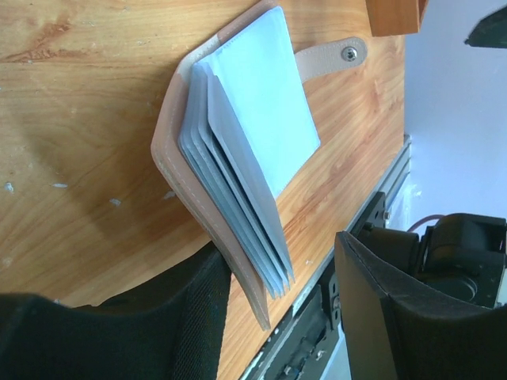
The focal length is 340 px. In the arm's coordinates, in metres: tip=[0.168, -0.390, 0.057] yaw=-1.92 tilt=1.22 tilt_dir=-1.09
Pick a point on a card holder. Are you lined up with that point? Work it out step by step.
Card holder: at (321, 59)
Going straight down, the gripper lands at: (201, 223)
Error right in the picture ≈ 0.096 m
Error up in the picture ≈ 0.101 m
Picture right, in the arm's axes = (cos(yaw), sin(yaw)) = (cos(-1.92), sin(-1.92)) = (-0.342, -0.940)
Picture up, in the arm's axes = (-sin(yaw), cos(yaw)) = (0.940, -0.342)
Move = error right × picture right + error up × picture up = 0.096 × (-0.342, -0.940) + 0.101 × (0.940, -0.342) = (0.062, -0.125) m
Goal = tip + move = (0.168, -0.390) + (0.062, -0.125) = (0.230, -0.515) m
Distance to move = √(0.062² + (-0.125)²) = 0.140 m
Lined up (within 0.02 m)? 0.140 ≥ 0.02, so no
